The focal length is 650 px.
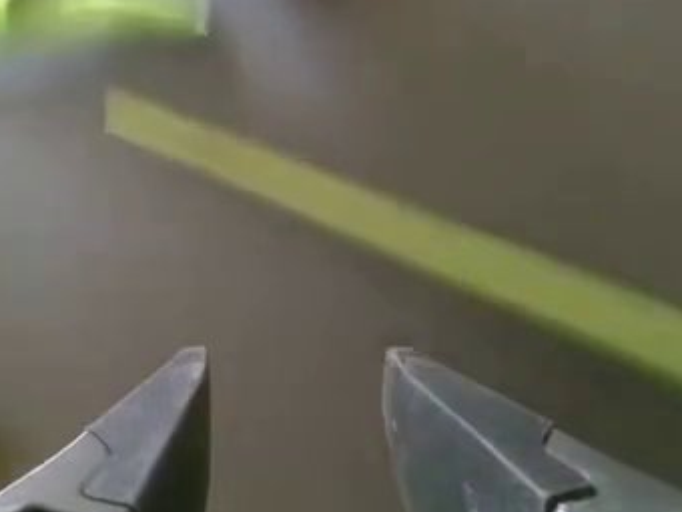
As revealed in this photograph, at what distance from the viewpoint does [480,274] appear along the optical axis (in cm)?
14.9

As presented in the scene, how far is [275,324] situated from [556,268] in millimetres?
67

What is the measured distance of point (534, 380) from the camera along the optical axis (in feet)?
0.471

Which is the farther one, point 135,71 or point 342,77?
point 135,71

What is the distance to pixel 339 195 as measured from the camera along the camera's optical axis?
16.3 centimetres

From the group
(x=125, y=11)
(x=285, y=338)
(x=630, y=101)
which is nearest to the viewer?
(x=630, y=101)

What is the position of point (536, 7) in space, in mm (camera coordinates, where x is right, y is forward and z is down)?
(42, 150, -54)

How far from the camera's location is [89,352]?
18.9 centimetres

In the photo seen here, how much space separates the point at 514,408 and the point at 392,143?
8.9 cm

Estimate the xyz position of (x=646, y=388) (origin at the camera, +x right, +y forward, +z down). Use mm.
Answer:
(59, 136, 26)

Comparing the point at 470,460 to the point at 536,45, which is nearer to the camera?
the point at 470,460

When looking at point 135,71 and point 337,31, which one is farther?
point 135,71

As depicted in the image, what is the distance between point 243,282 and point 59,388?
7.4 centimetres

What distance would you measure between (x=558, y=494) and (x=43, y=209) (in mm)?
185

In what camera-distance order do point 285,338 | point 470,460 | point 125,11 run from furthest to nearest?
point 125,11, point 285,338, point 470,460

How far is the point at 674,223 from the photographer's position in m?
0.137

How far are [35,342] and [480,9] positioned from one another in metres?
0.161

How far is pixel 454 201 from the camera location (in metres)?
0.153

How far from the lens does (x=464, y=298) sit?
0.150 meters

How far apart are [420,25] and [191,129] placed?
0.222ft

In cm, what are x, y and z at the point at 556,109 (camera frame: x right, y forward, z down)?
(4.5, 14.7, -3.1)

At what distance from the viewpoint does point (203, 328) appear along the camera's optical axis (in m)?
0.175

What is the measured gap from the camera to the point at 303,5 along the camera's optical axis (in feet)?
0.565
